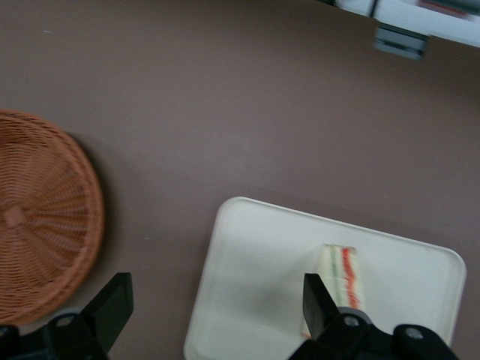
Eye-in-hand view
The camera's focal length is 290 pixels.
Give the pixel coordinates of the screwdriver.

screwdriver not found

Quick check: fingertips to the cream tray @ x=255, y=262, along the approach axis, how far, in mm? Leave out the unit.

257

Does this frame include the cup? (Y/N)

N

